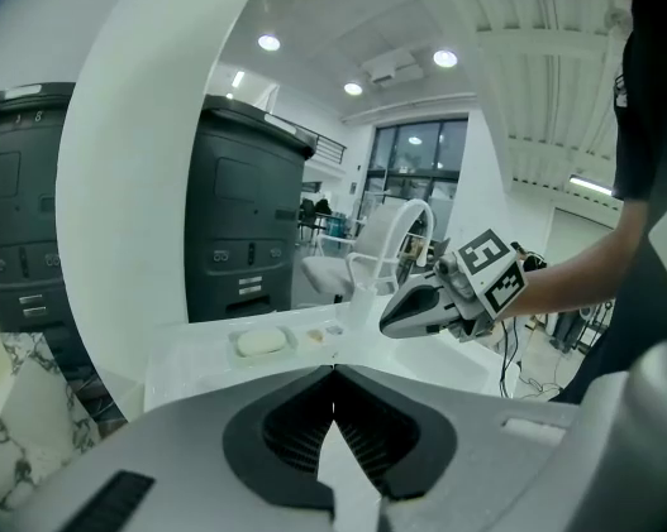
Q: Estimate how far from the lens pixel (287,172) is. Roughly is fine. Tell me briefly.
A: Approximately 70 cm.
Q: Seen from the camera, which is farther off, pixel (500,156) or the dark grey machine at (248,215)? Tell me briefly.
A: Looks like pixel (500,156).
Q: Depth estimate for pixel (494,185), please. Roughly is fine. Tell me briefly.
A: About 351 cm.
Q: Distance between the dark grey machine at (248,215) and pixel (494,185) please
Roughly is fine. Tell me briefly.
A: approx 530 cm
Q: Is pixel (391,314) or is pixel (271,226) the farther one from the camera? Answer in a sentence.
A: Pixel (271,226) sits farther back.
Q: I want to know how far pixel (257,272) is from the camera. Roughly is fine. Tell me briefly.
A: Roughly 73 cm.
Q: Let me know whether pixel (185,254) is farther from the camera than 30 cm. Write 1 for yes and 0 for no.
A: 1
